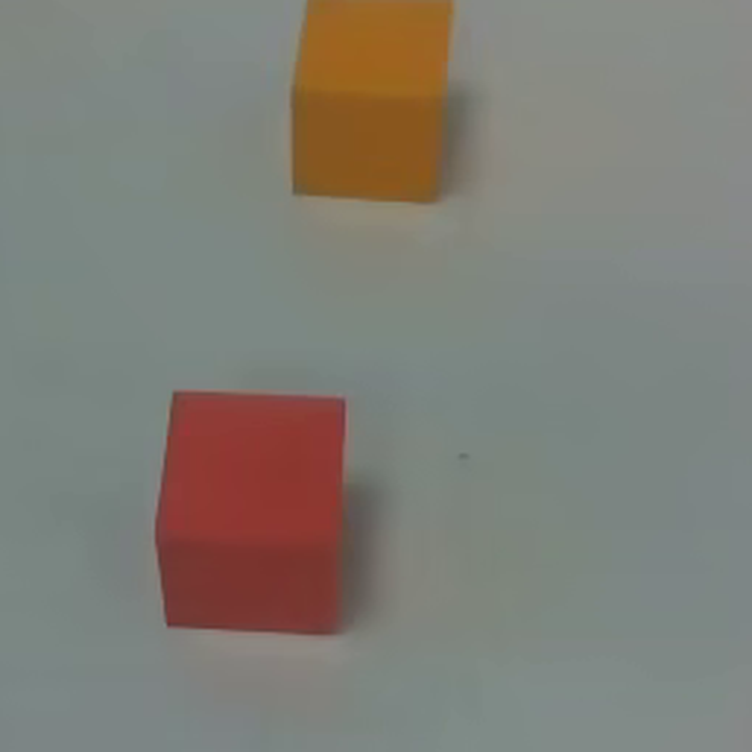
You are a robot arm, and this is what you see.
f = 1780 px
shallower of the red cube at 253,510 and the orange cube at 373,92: the red cube
